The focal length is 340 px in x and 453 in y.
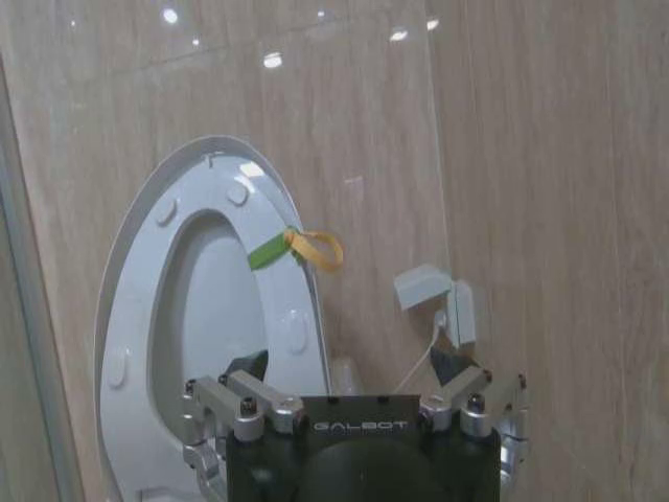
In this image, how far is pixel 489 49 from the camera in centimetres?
51.1

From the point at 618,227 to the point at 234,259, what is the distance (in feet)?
1.72

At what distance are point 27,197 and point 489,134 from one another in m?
1.07

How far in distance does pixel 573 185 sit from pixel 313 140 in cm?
59.3

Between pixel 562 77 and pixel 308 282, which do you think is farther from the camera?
pixel 308 282

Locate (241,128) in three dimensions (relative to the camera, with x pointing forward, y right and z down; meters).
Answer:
(0.840, -0.238, -0.240)

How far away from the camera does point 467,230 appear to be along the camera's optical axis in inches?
26.47

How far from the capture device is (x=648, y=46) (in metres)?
0.25

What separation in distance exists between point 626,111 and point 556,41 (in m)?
0.11

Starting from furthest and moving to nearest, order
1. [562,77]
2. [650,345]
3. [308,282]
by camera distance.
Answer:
[308,282], [562,77], [650,345]

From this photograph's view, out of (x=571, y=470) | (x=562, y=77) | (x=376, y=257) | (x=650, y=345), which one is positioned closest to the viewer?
(x=650, y=345)

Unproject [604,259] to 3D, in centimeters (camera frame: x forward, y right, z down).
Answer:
(31.8, 25.2, 0.2)

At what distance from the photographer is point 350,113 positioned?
0.83 meters

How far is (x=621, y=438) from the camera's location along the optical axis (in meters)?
0.32

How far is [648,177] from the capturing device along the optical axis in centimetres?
26.4

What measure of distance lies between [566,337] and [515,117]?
0.22 meters

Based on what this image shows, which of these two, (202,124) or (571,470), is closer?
(571,470)

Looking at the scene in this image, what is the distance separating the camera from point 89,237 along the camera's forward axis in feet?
2.75

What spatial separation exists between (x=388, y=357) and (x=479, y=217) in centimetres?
34.9

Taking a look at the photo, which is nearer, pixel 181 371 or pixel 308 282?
pixel 308 282

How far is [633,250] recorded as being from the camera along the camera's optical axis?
0.932ft

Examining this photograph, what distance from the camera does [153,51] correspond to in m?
0.84

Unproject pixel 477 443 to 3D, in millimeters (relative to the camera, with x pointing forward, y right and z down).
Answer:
(141, 58, 58)
